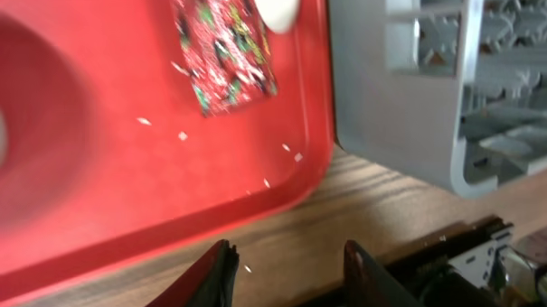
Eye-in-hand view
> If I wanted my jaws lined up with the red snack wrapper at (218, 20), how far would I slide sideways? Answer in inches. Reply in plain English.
The TCP must translate sideways to align with the red snack wrapper at (218, 20), by 1.6 in left.
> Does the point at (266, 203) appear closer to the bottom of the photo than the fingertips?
No.
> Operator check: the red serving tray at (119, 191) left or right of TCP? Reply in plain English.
To reach the red serving tray at (119, 191), the hand has to go left.
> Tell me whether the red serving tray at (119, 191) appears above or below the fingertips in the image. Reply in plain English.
In the image, the red serving tray at (119, 191) is above the fingertips.
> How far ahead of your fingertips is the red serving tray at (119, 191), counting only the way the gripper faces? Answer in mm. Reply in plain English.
Along where the gripper points, the separation between its tips and the red serving tray at (119, 191) is 80 mm.
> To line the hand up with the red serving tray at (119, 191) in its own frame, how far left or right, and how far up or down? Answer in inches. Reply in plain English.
The alignment correction needed for the red serving tray at (119, 191) in the end effector's frame is 4.1 in left and 1.2 in down.
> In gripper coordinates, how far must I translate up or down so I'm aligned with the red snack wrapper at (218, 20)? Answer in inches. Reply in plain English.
For the arm to point straight at the red snack wrapper at (218, 20), its up/down shift in the gripper's own frame is 2.6 in up.
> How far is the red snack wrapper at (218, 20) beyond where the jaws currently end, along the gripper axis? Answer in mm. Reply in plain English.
The forward offset of the red snack wrapper at (218, 20) from the gripper's fingertips along the tool axis is 112 mm.
